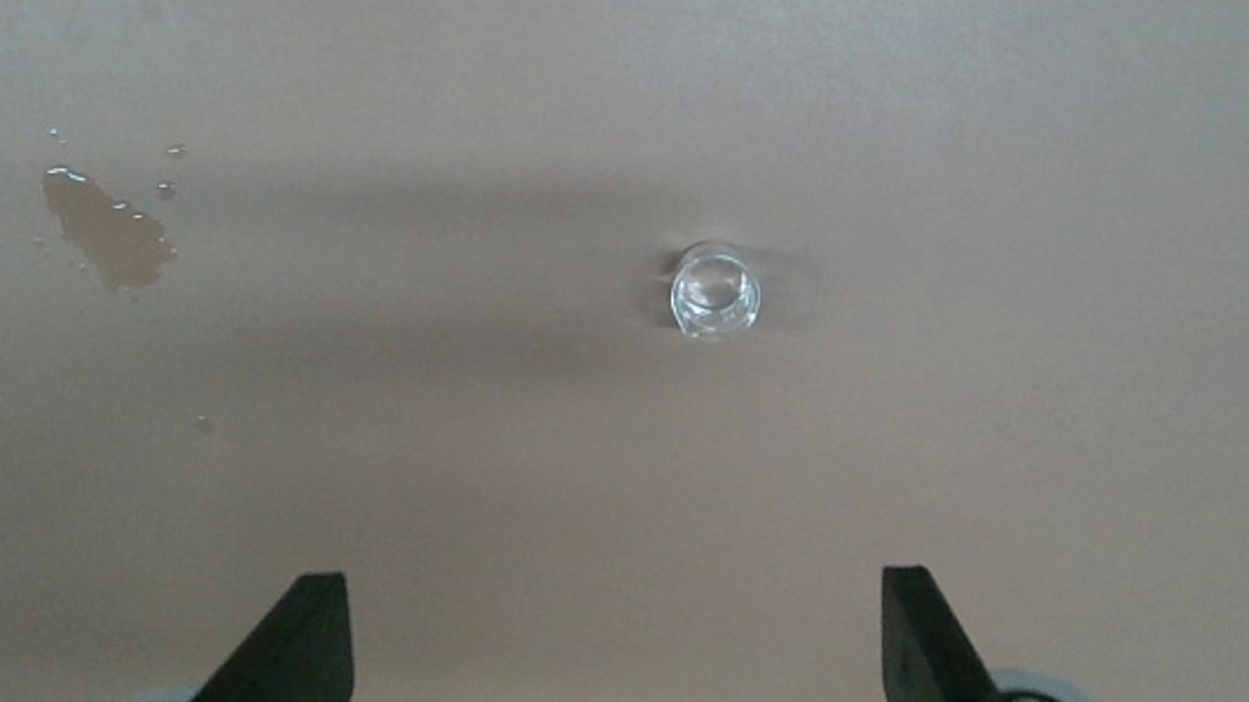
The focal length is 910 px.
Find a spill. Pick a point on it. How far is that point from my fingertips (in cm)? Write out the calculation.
Where the fingertips would meet: at (619, 580), depth ≈ 16.4 cm
Spill: at (120, 237), depth ≈ 56.6 cm
Ahead = object depth − fingertip depth = 56.6 − 16.4 = 40.2 cm
Right of the fingertips ≈ -34.1 cm
Down from the fingertips ≈ -6.8 cm
Straight-line distance = √(ahead² + right² + down²) = √(40.2² + (-34.1)² + (-6.8)²) = 53.2 cm
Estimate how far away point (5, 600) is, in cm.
61.5
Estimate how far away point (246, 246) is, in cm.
56.7
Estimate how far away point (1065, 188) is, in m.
0.560
